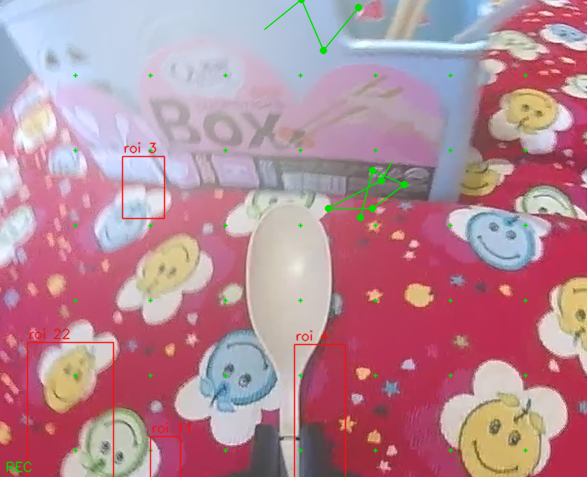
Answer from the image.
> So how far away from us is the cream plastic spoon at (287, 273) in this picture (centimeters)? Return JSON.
{"result_cm": 15.1}
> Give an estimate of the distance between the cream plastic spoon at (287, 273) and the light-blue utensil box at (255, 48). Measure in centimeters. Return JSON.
{"result_cm": 7.7}
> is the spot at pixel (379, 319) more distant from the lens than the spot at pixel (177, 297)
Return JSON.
{"result": false}
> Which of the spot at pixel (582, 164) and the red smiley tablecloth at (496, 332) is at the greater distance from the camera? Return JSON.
{"result": "spot at pixel (582, 164)"}
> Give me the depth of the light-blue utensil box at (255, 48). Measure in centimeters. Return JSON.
{"result_cm": 13.1}
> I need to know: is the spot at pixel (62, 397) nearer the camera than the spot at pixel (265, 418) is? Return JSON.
{"result": false}
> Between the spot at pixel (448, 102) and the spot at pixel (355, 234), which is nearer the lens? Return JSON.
{"result": "spot at pixel (448, 102)"}
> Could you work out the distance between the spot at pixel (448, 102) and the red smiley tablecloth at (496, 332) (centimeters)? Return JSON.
{"result_cm": 7.7}
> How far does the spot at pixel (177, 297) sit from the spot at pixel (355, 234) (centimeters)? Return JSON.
{"result_cm": 7.2}
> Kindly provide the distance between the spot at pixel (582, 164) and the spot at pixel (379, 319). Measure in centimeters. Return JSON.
{"result_cm": 13.9}
